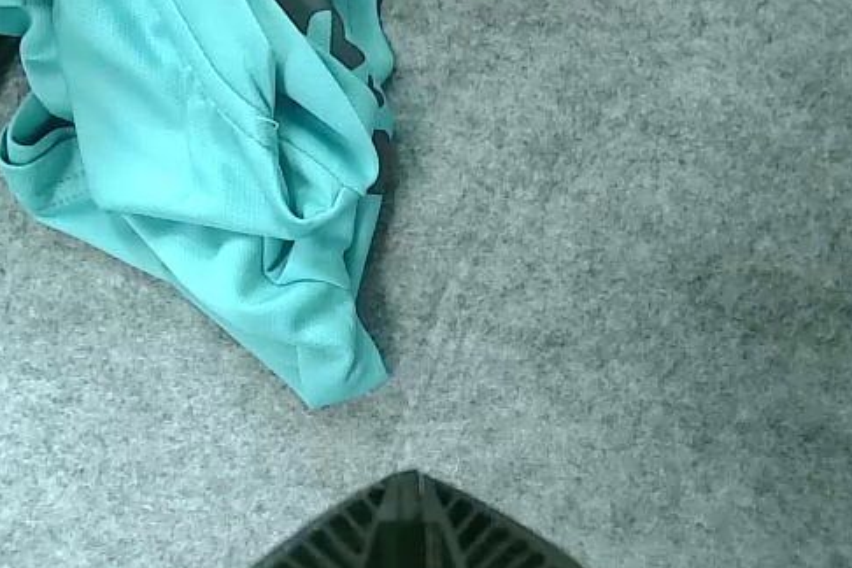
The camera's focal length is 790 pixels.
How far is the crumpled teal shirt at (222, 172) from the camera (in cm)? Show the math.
Real span ≈ 11.9 cm
Endpoints: (4, 172), (379, 172)
Span in pixels = 379 − 4 = 375 px
Distance = focal length × real span / span in pixels = 790 × 11.9 / 375 = 25.1 cm
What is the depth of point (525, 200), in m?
0.268
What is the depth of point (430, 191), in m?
0.270
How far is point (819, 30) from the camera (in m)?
0.265
